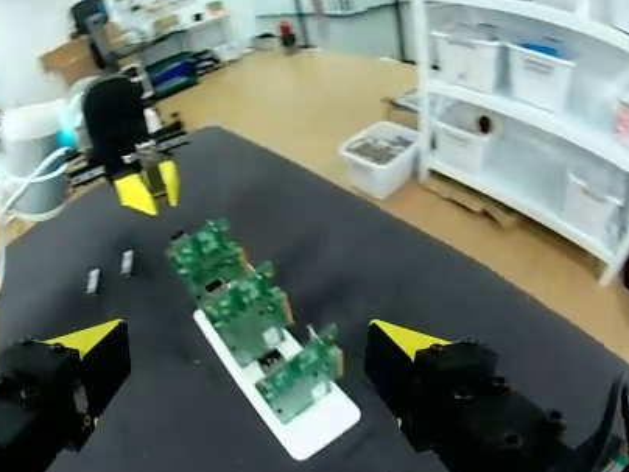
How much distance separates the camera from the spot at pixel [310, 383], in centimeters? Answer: Depth: 24.1 cm.
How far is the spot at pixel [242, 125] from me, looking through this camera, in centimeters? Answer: Roughly 233.7 cm from the viewpoint.
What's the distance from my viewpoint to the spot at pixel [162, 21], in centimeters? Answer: Approximately 280.1 cm.
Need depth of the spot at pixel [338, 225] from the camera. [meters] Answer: Approximately 0.484 m.
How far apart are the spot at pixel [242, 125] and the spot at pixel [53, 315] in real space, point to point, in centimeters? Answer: Looks like 217.4 cm.
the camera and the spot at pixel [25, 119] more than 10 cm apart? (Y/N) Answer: Y
